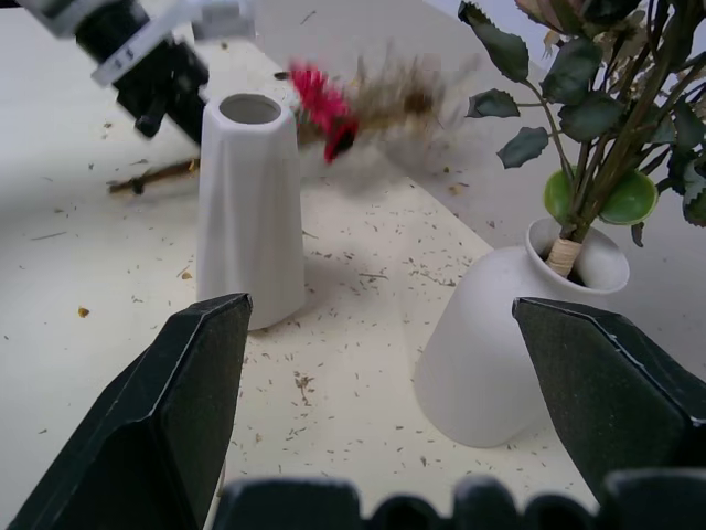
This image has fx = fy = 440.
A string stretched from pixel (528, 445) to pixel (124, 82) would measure 0.37 meters.
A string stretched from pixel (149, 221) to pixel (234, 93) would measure 0.17 meters.
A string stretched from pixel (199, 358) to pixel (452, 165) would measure 0.44 meters.
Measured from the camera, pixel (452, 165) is 0.47 meters away.
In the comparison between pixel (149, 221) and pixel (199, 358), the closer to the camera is pixel (199, 358).
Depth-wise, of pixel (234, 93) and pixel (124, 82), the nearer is pixel (234, 93).
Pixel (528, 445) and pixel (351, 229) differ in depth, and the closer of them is pixel (528, 445).
